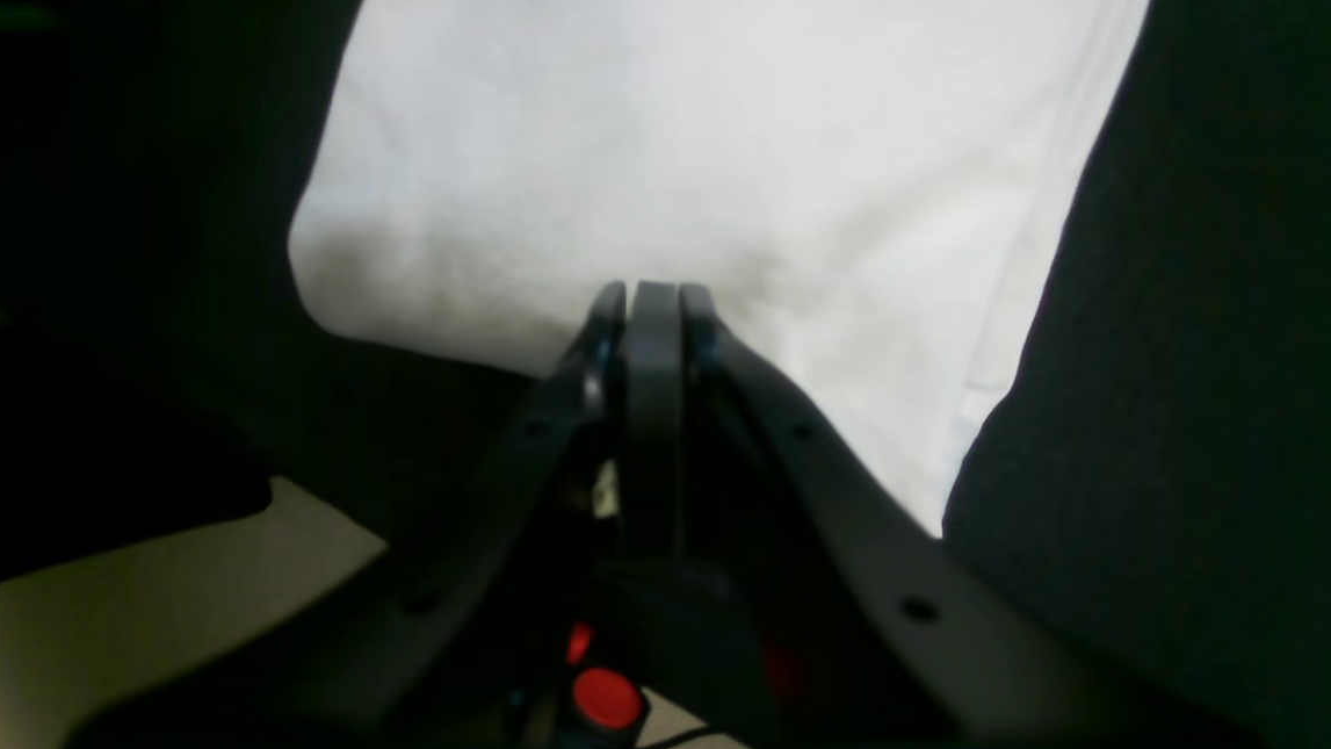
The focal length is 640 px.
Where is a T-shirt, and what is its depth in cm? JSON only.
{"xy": [735, 136], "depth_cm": 18.0}
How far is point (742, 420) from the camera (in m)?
0.09
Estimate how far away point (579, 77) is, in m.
0.19
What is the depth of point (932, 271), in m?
0.17
